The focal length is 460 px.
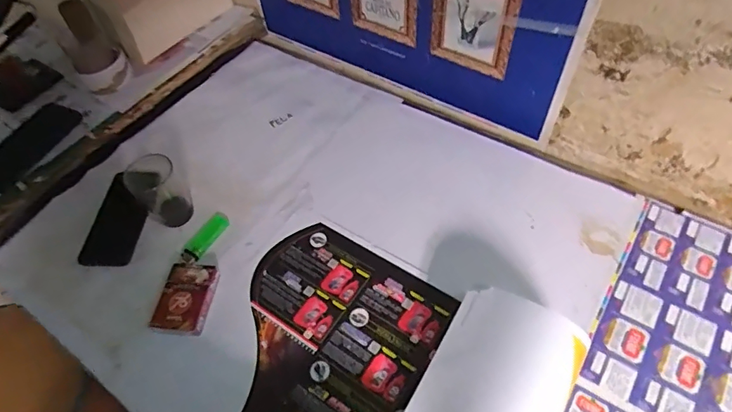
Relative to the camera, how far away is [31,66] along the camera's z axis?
87.6 cm

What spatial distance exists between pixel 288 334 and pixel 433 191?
288 mm

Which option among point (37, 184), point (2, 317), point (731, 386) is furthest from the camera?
point (2, 317)

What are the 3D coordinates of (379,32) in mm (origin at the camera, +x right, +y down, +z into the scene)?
(22, -282, 746)

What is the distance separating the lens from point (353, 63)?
0.85 m

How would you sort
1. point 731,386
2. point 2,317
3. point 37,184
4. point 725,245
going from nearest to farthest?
1. point 731,386
2. point 725,245
3. point 37,184
4. point 2,317

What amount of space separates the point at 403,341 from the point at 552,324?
6.87 inches

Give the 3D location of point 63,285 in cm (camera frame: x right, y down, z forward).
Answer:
(-40.7, 10.7, 62.0)

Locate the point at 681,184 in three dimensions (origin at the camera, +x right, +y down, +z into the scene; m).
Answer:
(0.427, -0.029, 0.625)

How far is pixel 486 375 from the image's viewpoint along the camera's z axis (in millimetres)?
457

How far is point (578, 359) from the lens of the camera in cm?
45.2

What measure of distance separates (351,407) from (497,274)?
0.25 m

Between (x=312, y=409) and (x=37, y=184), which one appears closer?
(x=312, y=409)

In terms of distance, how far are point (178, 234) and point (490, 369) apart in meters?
0.46

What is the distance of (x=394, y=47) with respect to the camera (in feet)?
2.49

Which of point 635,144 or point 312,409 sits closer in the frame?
point 312,409

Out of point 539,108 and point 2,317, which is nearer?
point 539,108

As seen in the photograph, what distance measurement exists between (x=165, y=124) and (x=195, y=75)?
12.3 centimetres

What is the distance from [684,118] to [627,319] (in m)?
0.25

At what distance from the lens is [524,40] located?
0.60 m

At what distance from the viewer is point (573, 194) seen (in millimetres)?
639

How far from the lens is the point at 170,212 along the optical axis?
2.217ft

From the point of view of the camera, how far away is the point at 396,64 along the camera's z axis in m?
0.79
